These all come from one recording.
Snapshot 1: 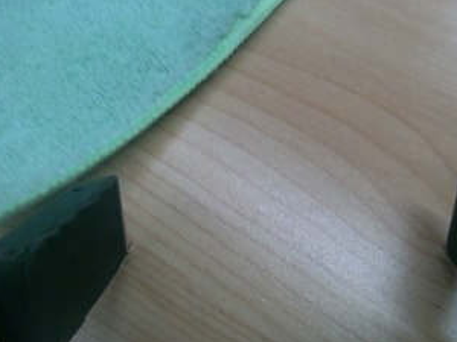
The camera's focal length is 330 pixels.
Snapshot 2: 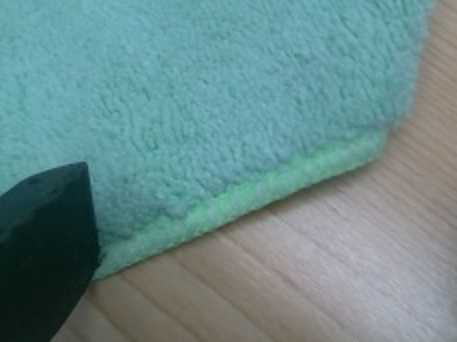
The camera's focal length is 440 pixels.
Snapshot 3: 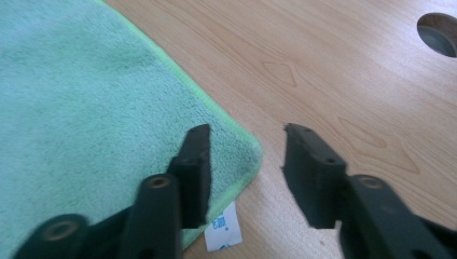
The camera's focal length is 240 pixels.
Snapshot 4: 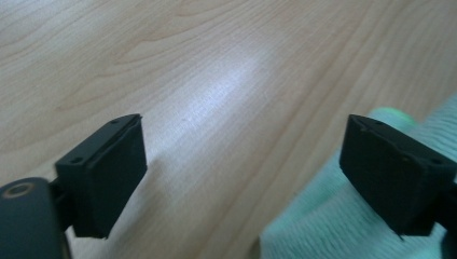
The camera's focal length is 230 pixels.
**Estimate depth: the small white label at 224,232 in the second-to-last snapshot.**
5.3 in

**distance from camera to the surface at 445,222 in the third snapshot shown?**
5.7 in

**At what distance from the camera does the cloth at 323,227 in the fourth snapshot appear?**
3.7 in

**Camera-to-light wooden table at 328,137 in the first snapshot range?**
4.5 in

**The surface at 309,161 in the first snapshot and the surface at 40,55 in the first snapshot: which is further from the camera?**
the surface at 40,55 in the first snapshot

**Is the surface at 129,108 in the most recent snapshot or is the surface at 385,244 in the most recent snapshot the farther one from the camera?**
the surface at 129,108 in the most recent snapshot

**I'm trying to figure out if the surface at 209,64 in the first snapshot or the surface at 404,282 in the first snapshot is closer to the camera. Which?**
the surface at 404,282 in the first snapshot

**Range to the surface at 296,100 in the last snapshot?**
6.0 in

